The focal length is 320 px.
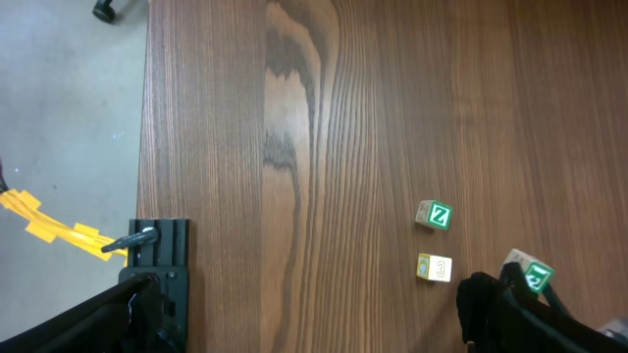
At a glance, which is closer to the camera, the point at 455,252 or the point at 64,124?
the point at 64,124

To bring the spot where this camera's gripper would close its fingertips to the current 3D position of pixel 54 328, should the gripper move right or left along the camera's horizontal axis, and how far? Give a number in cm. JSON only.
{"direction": "left", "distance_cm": 5.0}

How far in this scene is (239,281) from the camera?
0.377 m

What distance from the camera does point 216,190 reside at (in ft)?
1.262

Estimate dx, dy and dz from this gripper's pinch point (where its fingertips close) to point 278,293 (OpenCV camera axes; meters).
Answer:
(-0.043, 0.107, 0.288)

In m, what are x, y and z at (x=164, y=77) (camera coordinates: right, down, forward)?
(-0.185, -0.122, 0.389)

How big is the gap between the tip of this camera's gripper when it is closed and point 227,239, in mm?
306

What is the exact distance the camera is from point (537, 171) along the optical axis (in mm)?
470

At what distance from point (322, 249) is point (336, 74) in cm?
23.3

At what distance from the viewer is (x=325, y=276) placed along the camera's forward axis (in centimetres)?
39.6

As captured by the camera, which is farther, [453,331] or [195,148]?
[453,331]

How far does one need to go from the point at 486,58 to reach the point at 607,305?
408 mm

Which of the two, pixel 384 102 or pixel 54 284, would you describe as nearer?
pixel 54 284

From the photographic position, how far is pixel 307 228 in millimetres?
399

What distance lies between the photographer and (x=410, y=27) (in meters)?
0.460

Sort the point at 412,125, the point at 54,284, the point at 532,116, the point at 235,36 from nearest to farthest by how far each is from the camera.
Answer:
the point at 54,284 → the point at 235,36 → the point at 412,125 → the point at 532,116

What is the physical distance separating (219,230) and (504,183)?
40.1 centimetres

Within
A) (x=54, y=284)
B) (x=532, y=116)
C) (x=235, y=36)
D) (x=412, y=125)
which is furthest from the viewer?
(x=532, y=116)

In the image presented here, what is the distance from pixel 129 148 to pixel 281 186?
18.5cm

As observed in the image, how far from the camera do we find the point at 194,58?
39.9 centimetres

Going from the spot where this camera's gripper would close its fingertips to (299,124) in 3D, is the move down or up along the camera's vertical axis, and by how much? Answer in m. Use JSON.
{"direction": "up", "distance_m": 0.103}

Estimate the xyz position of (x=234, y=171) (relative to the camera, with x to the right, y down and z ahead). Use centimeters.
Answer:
(-9.9, -0.8, 39.1)

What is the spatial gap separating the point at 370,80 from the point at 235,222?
0.851ft

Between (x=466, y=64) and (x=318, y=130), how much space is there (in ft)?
0.825

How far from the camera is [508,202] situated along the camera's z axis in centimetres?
45.5

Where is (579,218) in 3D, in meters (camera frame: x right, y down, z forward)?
(0.399, 0.062, 0.474)

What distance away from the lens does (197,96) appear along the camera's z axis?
394mm
